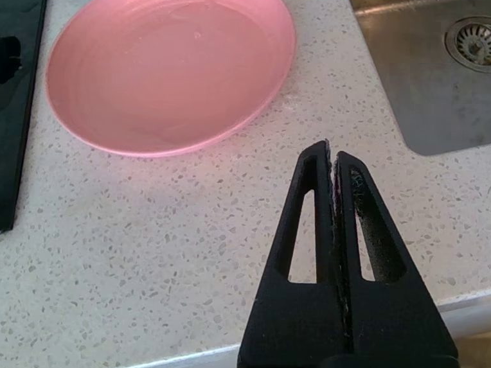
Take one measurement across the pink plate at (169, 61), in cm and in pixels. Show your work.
Real span ≈ 20.0 cm
Endpoints: (52, 110), (290, 12)
Apparent span = √((290 − 52)² + (110 − 12)²) = 257 px
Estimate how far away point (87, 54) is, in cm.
35.9
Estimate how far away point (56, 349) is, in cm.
25.4
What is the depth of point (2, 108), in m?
0.350
